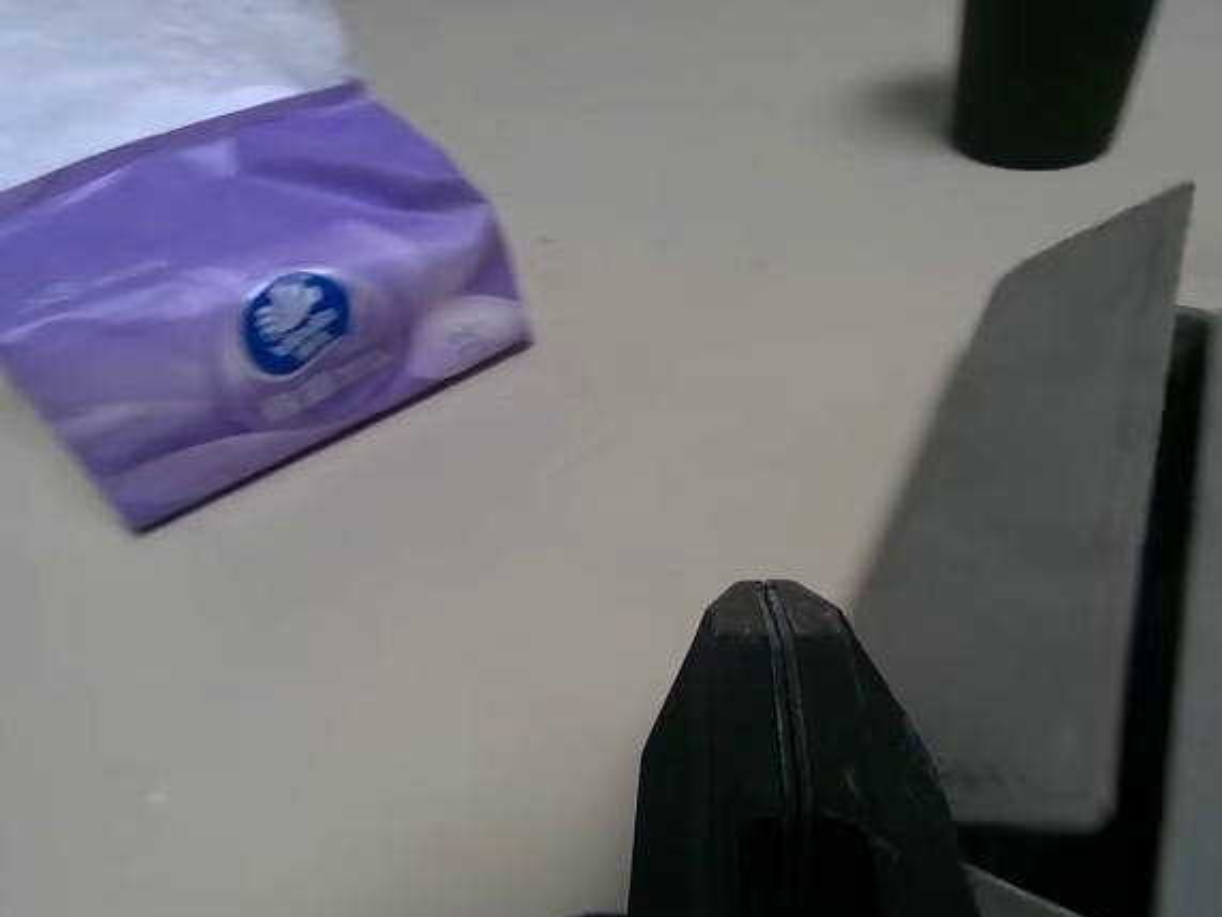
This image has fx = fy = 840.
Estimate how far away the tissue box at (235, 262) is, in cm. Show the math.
Actual size ~ 7.8 cm
Opposite edges: (172, 133), (322, 440)
Size in pixels = sqrt((322 - 172)**2 + (440 - 133)**2) = 342 px
Distance = focal length * actual size / size in pixels = 840 * 7.8 / 342 = 19.2 cm
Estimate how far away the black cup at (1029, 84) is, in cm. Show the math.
Actual size ~ 5.8 cm
Opposite edges: (958, 84), (1129, 84)
Size in pixels = 1129 - 958 = 171 px
Distance = focal length * actual size / size in pixels = 840 * 5.8 / 171 = 28.5 cm
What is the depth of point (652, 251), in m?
0.288
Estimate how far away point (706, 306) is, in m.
0.260
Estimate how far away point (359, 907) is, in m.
0.137
